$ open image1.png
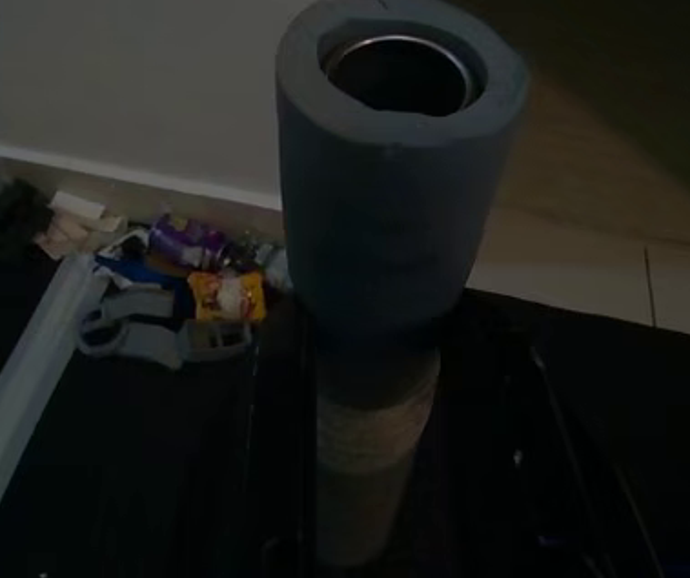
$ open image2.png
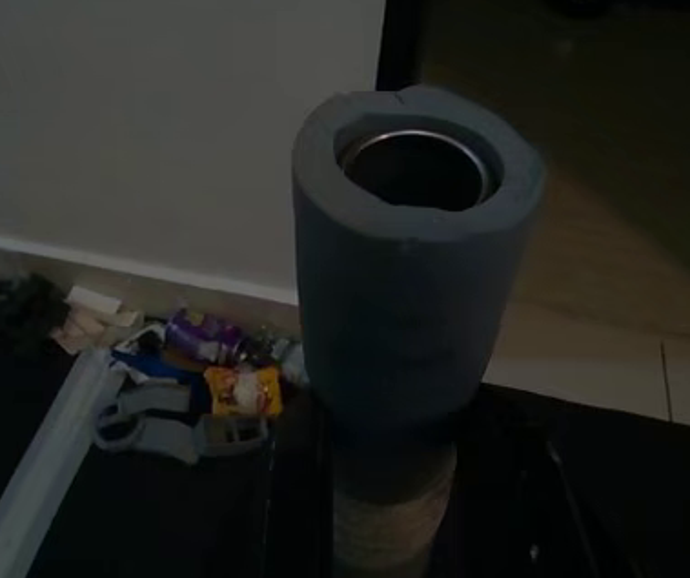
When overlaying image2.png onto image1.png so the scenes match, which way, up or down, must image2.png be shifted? up
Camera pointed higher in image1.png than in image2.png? no
